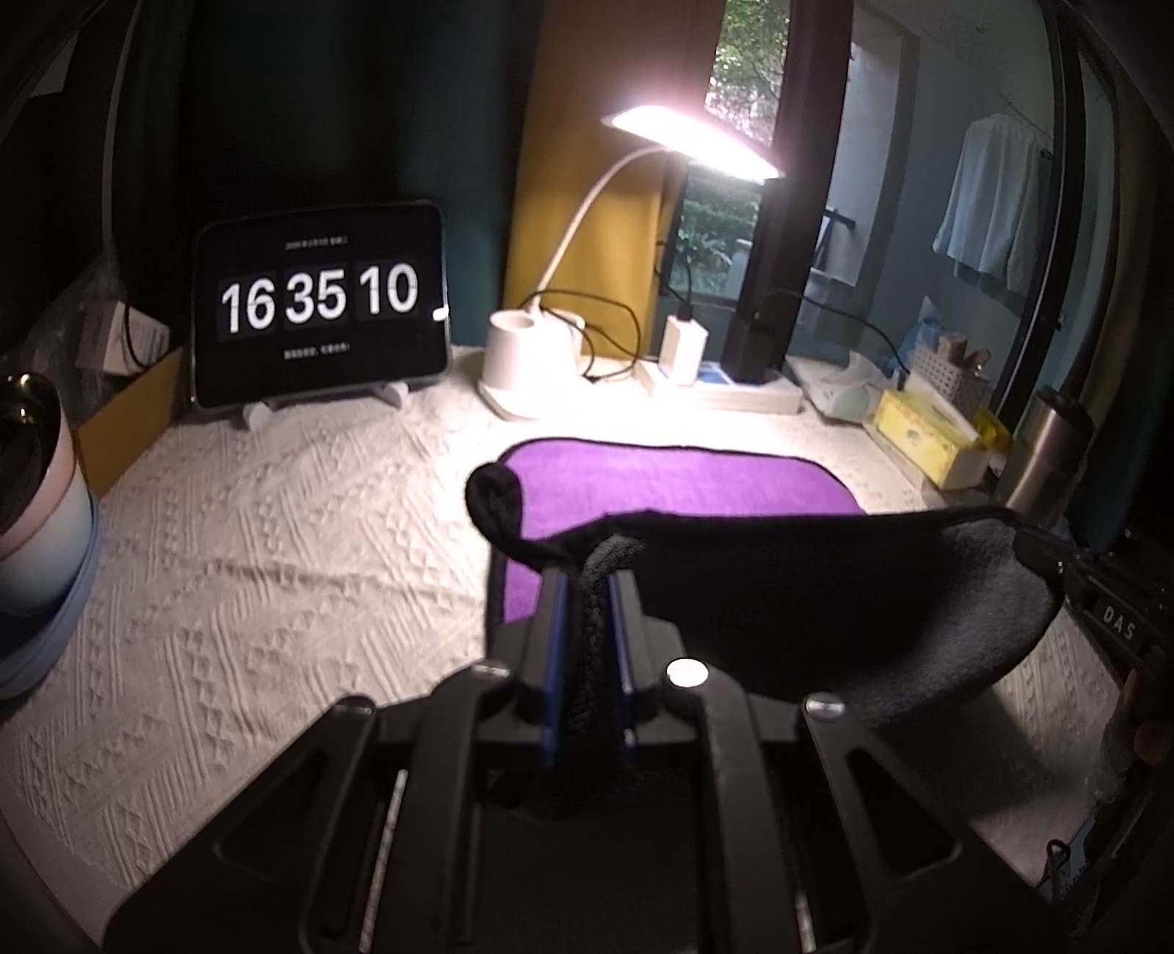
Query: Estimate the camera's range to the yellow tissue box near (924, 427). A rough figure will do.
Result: 36 centimeters
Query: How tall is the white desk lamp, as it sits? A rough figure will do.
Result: 24 centimeters
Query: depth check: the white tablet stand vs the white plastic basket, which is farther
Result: the white plastic basket
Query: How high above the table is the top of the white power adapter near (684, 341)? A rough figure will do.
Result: 8 centimeters
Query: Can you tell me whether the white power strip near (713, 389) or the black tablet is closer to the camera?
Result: the black tablet
